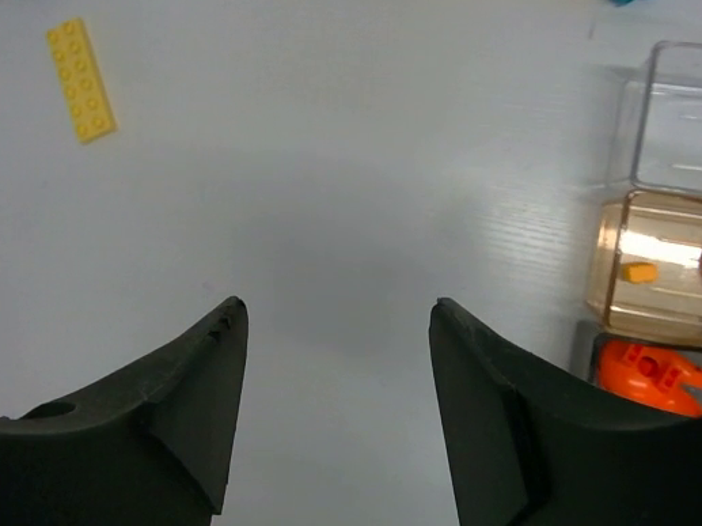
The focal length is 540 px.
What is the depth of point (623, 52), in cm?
34.6
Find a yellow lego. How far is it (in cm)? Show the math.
Position in the image: (71, 48)
Edges: (63, 23), (98, 136)
Span in pixels = sqrt((98 - 63)^2 + (136 - 23)^2) = 118 px
Physical span: about 9.5 cm
Distance from the camera = focal length * physical span / span in pixels = 540 * 9.5 / 118 = 43.5 cm
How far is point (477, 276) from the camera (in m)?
0.37
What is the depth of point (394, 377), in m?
0.38
